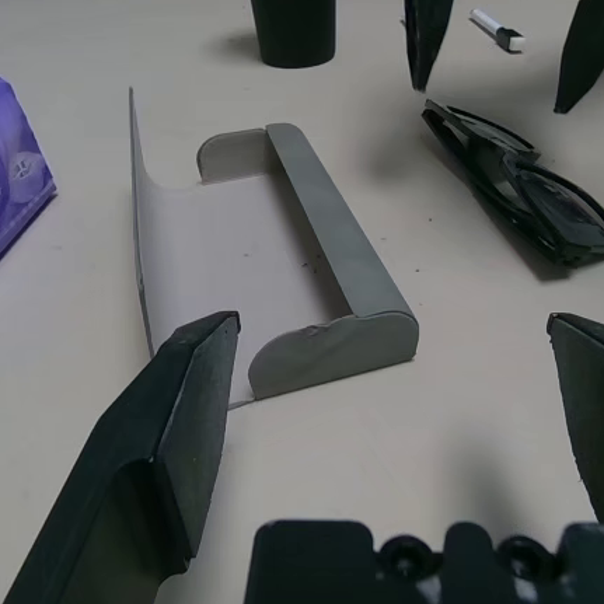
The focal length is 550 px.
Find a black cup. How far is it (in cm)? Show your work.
Location: (292, 10)
Edge pixels: (252, 14), (335, 14)
Span in pixels = 335 - 252 = 83 px
True span ≈ 6.2 cm
Distance = focal length × true span / span in pixels = 550 × 6.2 / 83 = 41.1 cm
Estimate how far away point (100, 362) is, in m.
0.194
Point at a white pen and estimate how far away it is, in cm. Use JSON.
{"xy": [496, 30], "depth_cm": 46.4}
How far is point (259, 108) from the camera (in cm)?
36.6
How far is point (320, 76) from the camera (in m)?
0.409
